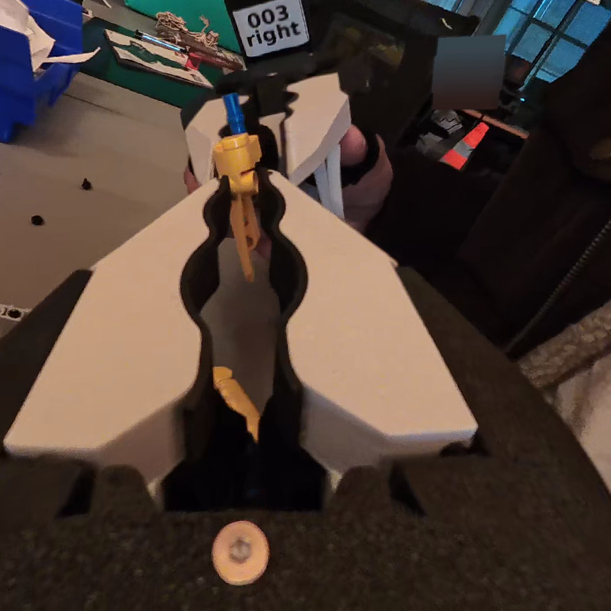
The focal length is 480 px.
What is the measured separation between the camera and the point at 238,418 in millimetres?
254

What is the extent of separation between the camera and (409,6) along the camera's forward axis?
114.7cm

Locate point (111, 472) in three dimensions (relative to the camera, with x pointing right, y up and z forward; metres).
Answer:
(-0.025, -0.020, 0.062)

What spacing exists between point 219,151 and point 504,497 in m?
0.110

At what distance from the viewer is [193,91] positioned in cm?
74.9

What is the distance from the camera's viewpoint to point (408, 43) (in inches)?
45.22

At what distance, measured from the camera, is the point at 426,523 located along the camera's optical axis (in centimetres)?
5.9

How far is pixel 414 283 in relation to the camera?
9.5 centimetres

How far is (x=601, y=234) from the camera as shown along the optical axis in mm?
276

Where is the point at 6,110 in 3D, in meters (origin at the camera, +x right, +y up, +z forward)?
(-0.255, 0.165, 0.354)

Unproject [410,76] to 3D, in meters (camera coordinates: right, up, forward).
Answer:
(0.258, 0.580, 1.143)

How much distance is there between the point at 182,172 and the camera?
489mm

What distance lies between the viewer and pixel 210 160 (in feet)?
0.541
